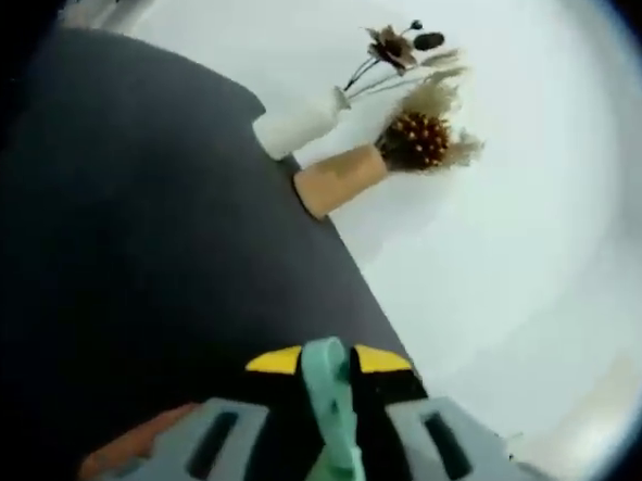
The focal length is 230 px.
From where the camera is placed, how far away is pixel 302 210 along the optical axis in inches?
13.07

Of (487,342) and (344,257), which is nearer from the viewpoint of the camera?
(344,257)

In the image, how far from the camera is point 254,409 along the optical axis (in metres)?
0.055

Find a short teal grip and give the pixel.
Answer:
(332,394)

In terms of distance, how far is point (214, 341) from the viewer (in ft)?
0.293

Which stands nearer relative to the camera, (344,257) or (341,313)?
(341,313)

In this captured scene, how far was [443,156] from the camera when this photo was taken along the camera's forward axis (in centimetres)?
29.9

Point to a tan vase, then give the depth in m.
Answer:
(339, 176), 0.332 m

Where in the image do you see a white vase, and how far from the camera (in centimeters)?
(297, 128), 28.3 centimeters

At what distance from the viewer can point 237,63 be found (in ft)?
1.235

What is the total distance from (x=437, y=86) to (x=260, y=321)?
0.461 m

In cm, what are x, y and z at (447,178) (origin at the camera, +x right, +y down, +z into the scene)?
(29.5, -14.6, 46.5)

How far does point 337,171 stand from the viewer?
0.333 m

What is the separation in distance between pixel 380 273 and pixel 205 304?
526 mm

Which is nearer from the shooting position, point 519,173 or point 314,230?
point 314,230

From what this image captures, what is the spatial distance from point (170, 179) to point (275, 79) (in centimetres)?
42.7

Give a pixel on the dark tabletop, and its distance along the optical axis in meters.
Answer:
[135,248], 0.070 meters

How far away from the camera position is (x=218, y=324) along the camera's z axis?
9.8 centimetres

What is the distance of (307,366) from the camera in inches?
3.74

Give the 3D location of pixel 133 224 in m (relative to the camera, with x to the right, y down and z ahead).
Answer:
(-0.080, -0.007, 0.073)

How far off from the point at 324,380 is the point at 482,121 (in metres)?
0.609
